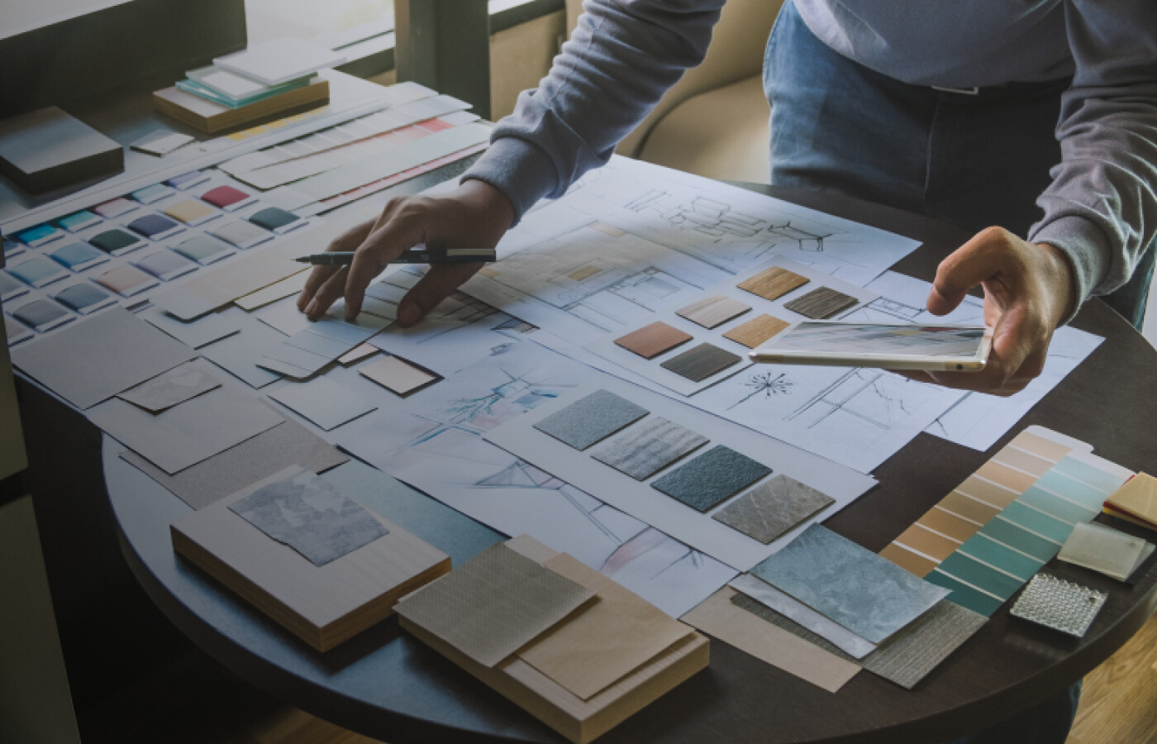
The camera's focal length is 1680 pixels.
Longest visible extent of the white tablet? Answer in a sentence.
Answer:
It's about 18.3 cm long.
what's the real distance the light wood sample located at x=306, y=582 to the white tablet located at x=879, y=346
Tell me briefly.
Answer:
roughly 47.5 cm
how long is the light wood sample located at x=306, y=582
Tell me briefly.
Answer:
Best guess, 19.2 cm.
